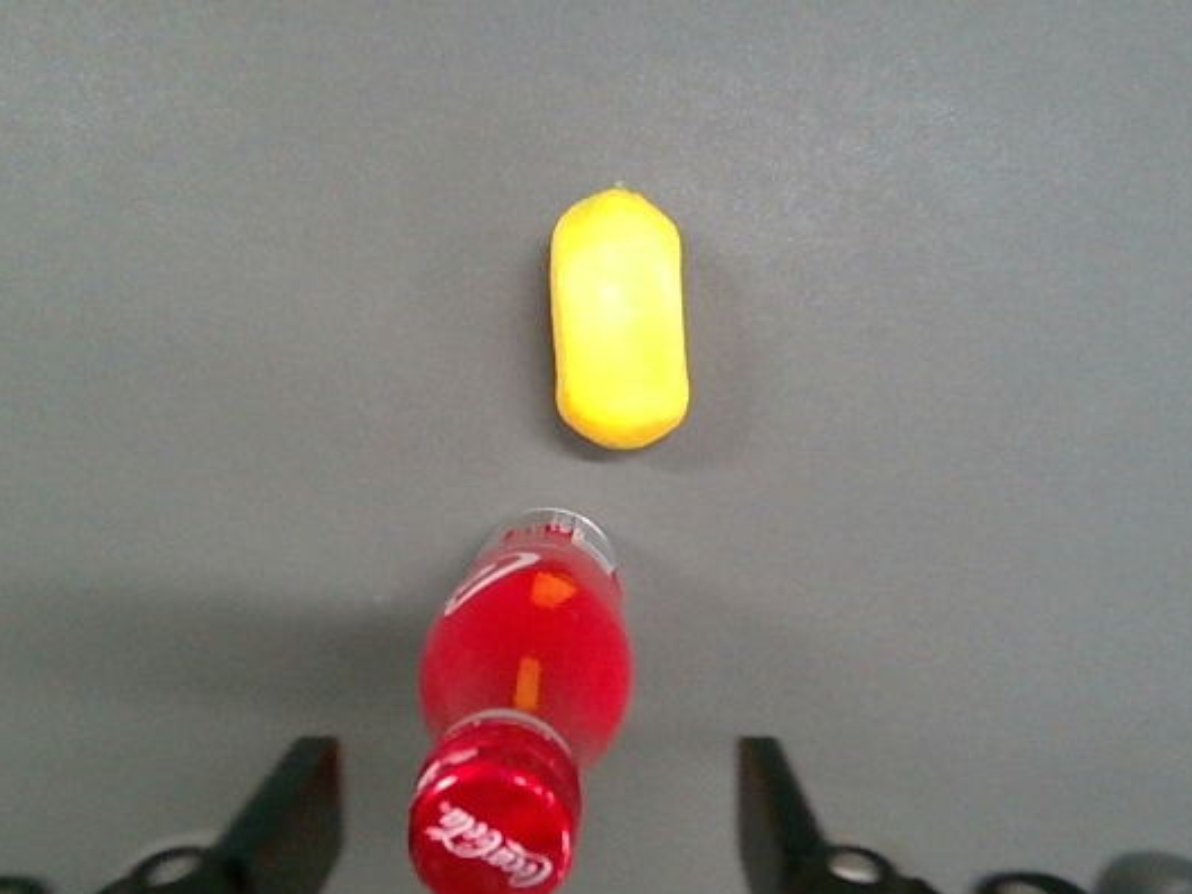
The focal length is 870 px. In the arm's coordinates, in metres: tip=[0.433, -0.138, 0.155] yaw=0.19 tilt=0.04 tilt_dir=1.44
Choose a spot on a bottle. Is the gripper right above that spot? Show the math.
Bottle: at (529, 651)
Where the gripper would land: (527, 769)
Error right in the image ≈ 0.000 m
Error up in the image ≈ 0.013 m
Image right, in the arm's axes = (cos(yaw), sin(yaw)) = (cos(0.19), sin(0.19)) = (0.982, 0.189)
Image up, in the arm's axes = (-sin(yaw), cos(yaw)) = (-0.189, 0.982)
Move = error right × image right + error up × image up = 0.000 × (0.982, 0.189) + 0.013 × (-0.189, 0.982) = (-0.002, 0.013) m
Goal = tip + move = (0.433, -0.138) + (-0.002, 0.013) = (0.431, -0.125) m
Distance to move = √((-0.002)² + 0.013²) = 0.013 m
Lined up (within 0.02 m)? 0.013 < 0.02, so yes
